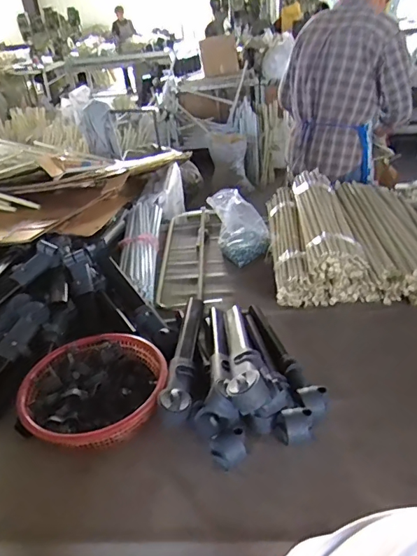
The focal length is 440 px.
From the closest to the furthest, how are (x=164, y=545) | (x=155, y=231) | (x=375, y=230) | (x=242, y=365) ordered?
1. (x=164, y=545)
2. (x=242, y=365)
3. (x=375, y=230)
4. (x=155, y=231)

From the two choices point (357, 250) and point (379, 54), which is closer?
point (357, 250)

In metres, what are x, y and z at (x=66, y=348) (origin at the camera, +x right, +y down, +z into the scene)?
(-0.331, 0.164, 1.037)

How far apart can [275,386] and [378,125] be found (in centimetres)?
162.5

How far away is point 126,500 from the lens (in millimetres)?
806

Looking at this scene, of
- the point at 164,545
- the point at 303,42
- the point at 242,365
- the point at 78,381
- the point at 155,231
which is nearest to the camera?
the point at 164,545

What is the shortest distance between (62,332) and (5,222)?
2.380 ft

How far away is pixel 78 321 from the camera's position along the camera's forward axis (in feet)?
3.90

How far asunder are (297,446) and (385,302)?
571 mm

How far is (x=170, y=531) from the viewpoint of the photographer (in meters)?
0.76

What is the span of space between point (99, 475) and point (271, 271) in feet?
2.71

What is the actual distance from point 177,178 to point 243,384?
1.72 meters

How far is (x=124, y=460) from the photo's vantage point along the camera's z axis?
0.87m

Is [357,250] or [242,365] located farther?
[357,250]

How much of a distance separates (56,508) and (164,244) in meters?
1.04

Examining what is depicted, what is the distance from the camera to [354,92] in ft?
6.08

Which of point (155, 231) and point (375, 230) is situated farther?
point (155, 231)

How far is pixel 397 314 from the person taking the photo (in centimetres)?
121.0

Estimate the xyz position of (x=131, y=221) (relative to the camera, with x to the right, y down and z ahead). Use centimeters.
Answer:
(-30.4, -22.4, 176.6)

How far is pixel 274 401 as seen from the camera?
82.8 centimetres

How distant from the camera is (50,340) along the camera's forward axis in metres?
1.12

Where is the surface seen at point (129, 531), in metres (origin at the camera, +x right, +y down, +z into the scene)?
(-0.135, 0.436, 0.764)

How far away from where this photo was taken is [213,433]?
0.86 meters
